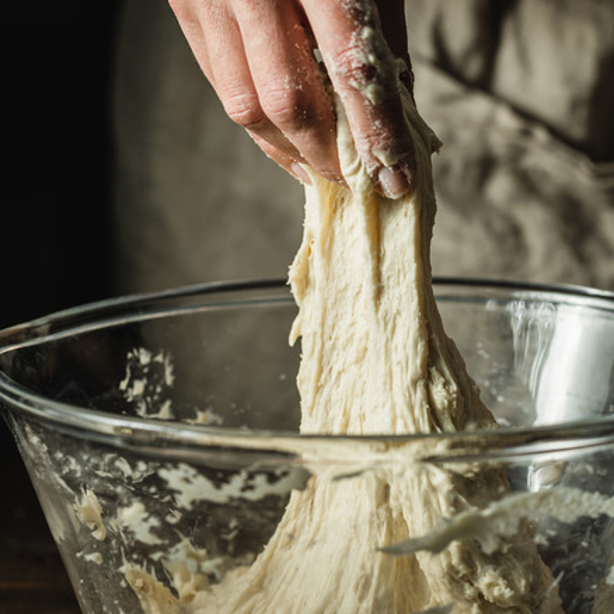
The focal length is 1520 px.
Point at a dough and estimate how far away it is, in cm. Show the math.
Position in the image: (374, 394)
Endpoints: (374, 609), (404, 96)
Span in pixels = sqrt((404 - 374)^2 + (609 - 96)^2) = 514 px
True span ≈ 20.9 cm
Distance = focal length * true span / span in pixels = 1520 * 20.9 / 514 = 61.8 cm
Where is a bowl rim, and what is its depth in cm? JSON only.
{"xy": [293, 439], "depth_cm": 48.7}
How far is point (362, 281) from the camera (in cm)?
64.0
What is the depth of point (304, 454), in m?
0.491
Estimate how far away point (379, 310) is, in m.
0.634
